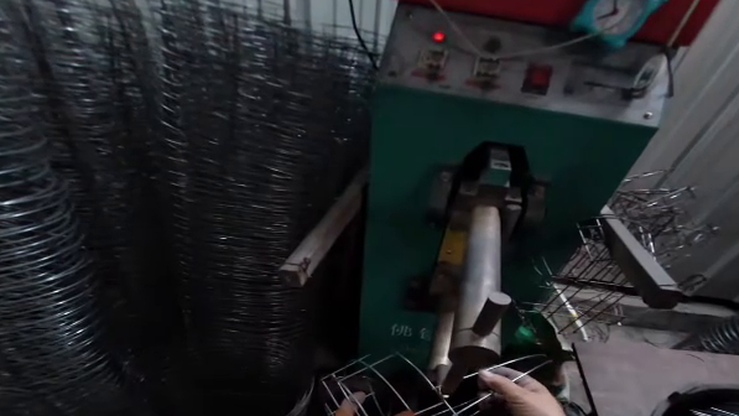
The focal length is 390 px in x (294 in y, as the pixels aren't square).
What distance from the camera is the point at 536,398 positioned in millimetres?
317

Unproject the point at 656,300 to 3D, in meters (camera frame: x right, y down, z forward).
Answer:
(0.297, 0.120, 0.358)

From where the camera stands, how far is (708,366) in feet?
2.089

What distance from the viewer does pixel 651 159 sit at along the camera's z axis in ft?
3.546

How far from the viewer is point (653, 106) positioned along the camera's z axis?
0.504 meters

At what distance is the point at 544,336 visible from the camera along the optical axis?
837 millimetres

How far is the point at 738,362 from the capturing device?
0.649 m

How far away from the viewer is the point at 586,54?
53.4 cm

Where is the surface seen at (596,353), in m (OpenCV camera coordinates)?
(0.463, 0.382, 0.682)

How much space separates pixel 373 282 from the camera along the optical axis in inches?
29.52

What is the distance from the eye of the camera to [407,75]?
21.61 inches
